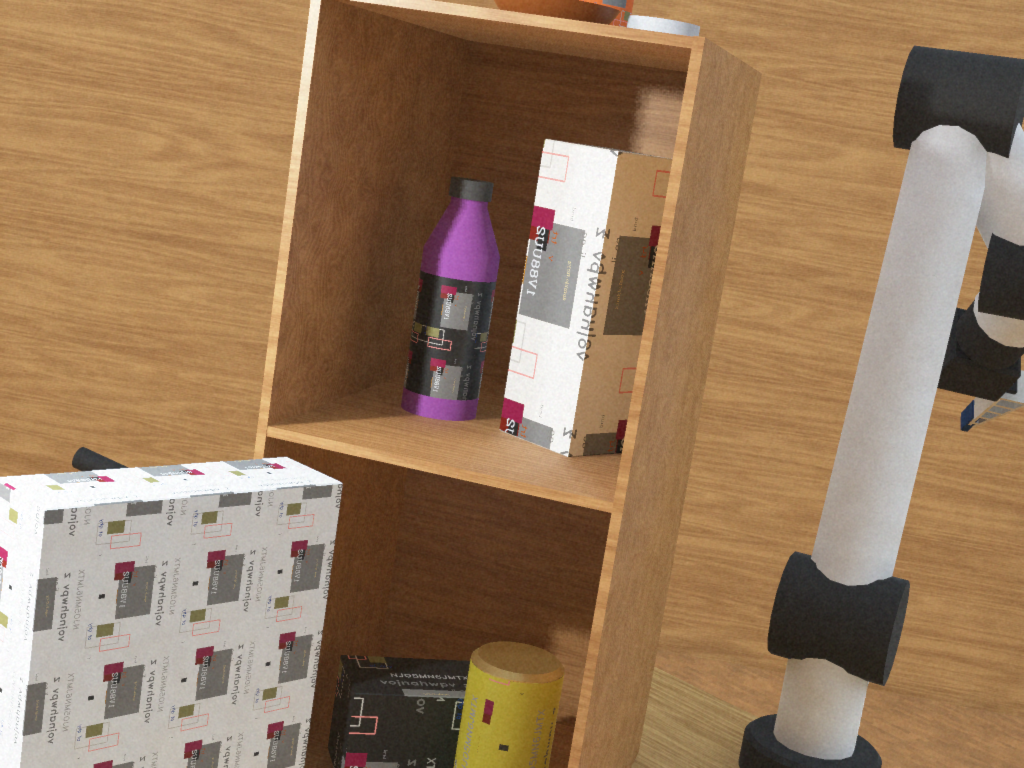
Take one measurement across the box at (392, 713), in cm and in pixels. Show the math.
Actual span: about 9.7 cm
Endpoints: (333, 711), (461, 716)
Span in the image = sqrt((461 - 333)^2 + (716 - 711)^2) = 128 px
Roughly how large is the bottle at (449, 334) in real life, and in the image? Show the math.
Actual span: about 16.7 cm
Endpoints: (437, 418), (472, 179)
Span in the image = sqrt((472 - 437)^2 + (418 - 179)^2) = 242 px
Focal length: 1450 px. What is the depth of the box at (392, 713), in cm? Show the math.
Distance from the camera = focal length * actual span / span in the image = 1450 * 9.7 / 128 = 109.9 cm
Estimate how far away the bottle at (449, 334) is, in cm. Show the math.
Distance from the camera = focal length * actual span / span in the image = 1450 * 16.7 / 242 = 100.1 cm
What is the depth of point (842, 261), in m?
3.455
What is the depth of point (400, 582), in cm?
123.6
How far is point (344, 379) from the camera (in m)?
1.036
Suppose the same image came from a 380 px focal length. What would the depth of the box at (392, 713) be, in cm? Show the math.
Distance from the camera = focal length * actual span / span in the image = 380 * 9.7 / 128 = 28.8 cm
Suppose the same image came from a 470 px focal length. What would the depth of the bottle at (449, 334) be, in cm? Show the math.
Distance from the camera = focal length * actual span / span in the image = 470 * 16.7 / 242 = 32.4 cm
